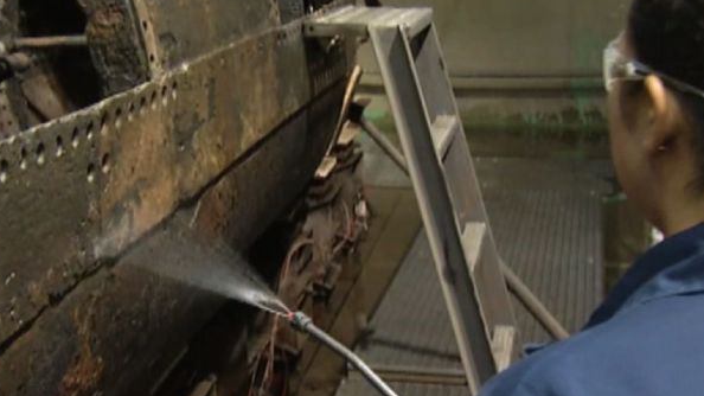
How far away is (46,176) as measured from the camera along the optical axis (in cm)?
140

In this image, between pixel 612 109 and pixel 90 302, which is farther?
pixel 90 302

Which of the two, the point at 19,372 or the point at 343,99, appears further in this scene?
the point at 343,99

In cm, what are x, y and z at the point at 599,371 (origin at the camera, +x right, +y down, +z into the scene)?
(18, 13, 80)

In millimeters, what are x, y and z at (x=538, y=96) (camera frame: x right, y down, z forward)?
(1264, -690, 7272)

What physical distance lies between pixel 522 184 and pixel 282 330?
2.90 metres

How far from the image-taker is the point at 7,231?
1.31 meters

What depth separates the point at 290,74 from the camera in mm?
2765

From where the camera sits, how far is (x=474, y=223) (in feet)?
9.93

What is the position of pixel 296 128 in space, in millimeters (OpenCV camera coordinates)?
(-154, -194, 2961)

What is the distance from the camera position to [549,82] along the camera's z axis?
720 centimetres

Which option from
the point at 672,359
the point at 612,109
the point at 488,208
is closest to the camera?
the point at 672,359

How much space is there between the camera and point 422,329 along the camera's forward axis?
13.0ft

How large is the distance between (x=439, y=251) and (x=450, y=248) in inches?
1.8

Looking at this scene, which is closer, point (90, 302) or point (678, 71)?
point (678, 71)

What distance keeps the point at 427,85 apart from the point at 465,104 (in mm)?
4367

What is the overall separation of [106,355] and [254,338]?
5.06 feet

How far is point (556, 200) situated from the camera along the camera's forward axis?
18.3 ft

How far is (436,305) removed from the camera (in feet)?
13.9

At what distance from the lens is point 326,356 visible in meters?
4.00

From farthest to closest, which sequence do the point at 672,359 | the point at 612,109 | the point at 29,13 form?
the point at 29,13 > the point at 612,109 > the point at 672,359

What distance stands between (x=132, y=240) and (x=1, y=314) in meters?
0.43

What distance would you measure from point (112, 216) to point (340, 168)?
2.48 m
